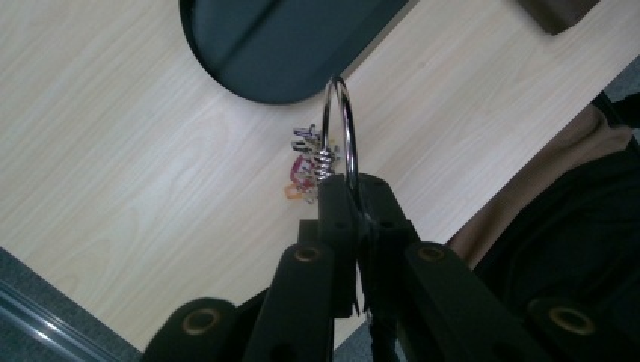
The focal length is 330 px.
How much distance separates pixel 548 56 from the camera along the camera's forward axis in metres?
0.322

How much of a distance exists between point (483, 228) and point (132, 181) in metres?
0.394

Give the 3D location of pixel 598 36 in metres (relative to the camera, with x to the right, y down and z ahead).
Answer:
(0.276, -0.143, 0.323)

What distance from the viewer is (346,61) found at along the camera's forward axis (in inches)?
12.15

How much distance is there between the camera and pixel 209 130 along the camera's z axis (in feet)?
1.012

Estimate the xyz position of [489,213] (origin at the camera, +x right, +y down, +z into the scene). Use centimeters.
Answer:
(20.6, 3.9, 39.7)

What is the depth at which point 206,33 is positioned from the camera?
0.964 feet

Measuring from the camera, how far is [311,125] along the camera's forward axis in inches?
12.40

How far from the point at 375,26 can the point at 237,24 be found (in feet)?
0.414

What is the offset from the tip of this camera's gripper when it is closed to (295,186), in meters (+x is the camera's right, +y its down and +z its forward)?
(-0.034, -0.003, 0.206)

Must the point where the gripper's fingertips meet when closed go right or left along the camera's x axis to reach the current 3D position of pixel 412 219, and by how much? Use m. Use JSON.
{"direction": "right", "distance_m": 0.086}

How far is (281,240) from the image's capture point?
33.1 centimetres

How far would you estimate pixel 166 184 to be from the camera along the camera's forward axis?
31.4 cm

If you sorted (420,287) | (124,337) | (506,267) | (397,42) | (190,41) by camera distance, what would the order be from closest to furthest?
(420,287)
(190,41)
(397,42)
(124,337)
(506,267)

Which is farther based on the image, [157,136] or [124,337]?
[124,337]

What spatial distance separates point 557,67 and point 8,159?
0.533 m

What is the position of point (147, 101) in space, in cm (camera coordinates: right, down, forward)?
(-15.9, -7.3, 30.0)

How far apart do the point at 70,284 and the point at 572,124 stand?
0.582 metres

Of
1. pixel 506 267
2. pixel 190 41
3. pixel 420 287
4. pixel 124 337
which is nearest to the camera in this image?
pixel 420 287

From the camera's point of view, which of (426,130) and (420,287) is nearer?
(420,287)

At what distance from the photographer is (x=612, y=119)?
434 millimetres

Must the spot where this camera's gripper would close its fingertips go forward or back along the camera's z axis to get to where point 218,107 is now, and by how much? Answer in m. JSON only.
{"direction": "forward", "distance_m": 0.192}

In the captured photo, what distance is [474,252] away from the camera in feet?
1.319

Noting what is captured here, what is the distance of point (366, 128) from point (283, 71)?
96 mm

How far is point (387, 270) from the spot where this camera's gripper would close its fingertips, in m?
0.036

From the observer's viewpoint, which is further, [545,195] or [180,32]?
[545,195]

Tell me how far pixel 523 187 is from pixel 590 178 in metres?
0.083
